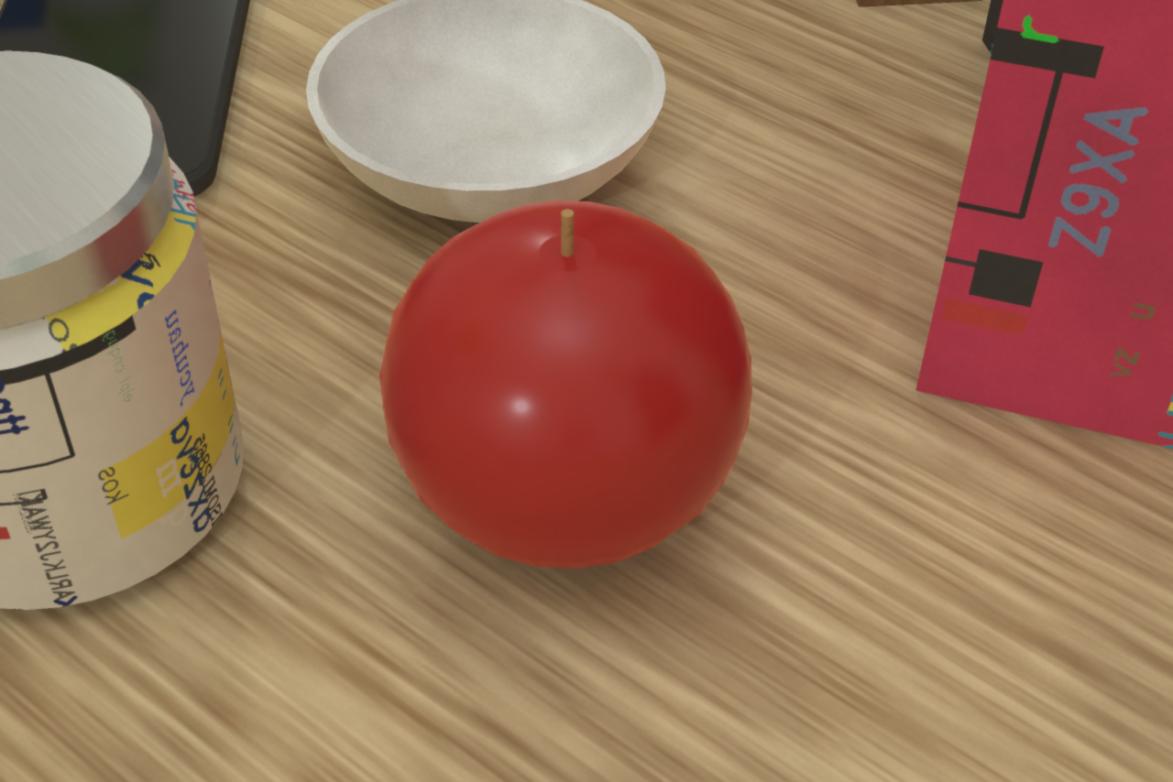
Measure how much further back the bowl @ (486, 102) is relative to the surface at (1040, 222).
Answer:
The bowl @ (486, 102) sits deeper in the scene than the surface at (1040, 222), by 12.5 centimeters.
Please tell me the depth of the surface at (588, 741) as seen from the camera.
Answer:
Seen from the camera, the surface at (588, 741) lies at a depth of 32.8 centimeters.
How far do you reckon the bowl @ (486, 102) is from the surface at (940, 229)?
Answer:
distance from the bowl @ (486, 102) to the surface at (940, 229) is roughly 14.0 centimeters
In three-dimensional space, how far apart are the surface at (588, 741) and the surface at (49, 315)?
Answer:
The direct distance between the surface at (588, 741) and the surface at (49, 315) works out to 13.6 centimeters.
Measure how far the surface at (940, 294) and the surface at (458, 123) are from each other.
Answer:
As the crow flies, the surface at (940, 294) to the surface at (458, 123) is 16.4 centimeters.
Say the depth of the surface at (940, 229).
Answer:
The camera depth at the surface at (940, 229) is 44.6 centimeters.
